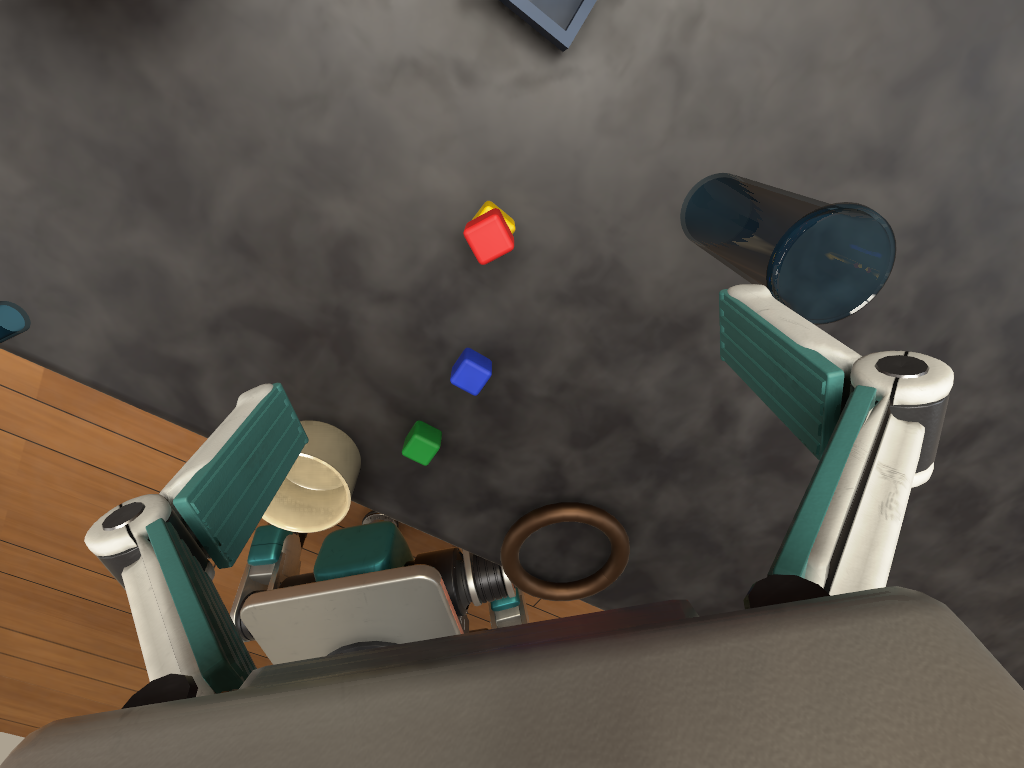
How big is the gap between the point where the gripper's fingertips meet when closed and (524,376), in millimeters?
195

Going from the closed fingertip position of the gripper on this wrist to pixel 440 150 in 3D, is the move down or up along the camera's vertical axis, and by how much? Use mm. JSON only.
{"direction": "up", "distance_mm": 129}

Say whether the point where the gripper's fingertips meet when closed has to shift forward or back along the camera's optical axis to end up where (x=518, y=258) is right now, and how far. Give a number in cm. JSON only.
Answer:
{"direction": "forward", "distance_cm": 15.4}

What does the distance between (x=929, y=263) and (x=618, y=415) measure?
22.4 centimetres

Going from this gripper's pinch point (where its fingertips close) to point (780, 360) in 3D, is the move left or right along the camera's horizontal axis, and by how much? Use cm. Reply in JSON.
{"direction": "right", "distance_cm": 7.2}

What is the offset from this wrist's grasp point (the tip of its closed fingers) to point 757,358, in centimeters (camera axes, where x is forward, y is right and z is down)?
(-2.9, 7.2, -0.2)

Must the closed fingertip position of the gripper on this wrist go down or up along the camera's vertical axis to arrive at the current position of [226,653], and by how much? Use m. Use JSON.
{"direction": "down", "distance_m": 0.048}

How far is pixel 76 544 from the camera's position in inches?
55.60

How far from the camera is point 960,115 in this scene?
0.29 m

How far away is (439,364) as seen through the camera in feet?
1.18

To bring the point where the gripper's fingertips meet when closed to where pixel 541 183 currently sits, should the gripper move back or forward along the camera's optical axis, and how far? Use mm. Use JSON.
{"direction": "forward", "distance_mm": 133}

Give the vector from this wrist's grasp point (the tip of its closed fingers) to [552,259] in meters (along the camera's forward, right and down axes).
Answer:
(0.155, 0.030, -0.074)

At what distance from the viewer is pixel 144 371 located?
1.167 ft

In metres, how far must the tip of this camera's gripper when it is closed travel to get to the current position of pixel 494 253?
0.13

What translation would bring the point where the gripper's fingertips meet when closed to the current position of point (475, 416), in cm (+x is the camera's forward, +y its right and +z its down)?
(21.0, -2.3, 2.9)

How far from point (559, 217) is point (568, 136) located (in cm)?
4.5

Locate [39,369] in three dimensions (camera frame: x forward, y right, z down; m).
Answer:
(1.157, -1.063, -0.033)

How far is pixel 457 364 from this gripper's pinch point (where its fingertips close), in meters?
0.18

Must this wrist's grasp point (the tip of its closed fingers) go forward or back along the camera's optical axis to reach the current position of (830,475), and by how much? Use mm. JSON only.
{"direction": "back", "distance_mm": 87}

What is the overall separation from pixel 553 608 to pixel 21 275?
5.107ft
